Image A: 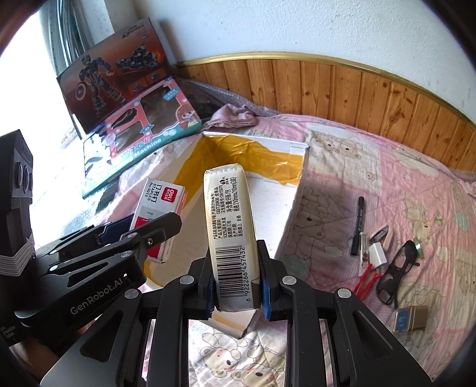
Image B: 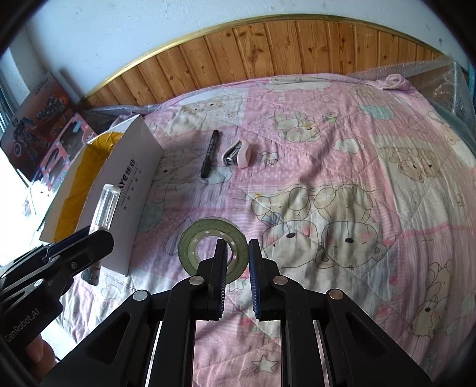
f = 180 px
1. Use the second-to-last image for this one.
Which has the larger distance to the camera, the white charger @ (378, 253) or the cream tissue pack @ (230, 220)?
the white charger
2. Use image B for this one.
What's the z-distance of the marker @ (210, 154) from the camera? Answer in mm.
351 mm
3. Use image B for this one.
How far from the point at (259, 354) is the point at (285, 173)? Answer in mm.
264 mm
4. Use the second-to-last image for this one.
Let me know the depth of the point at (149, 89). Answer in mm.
569 mm
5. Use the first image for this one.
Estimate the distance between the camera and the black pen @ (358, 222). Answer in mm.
298 mm
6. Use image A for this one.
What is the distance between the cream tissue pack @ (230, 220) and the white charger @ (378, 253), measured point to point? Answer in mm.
303 mm
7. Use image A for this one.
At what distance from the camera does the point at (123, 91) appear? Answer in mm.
540 mm
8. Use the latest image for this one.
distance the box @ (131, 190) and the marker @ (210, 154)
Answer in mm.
169 mm
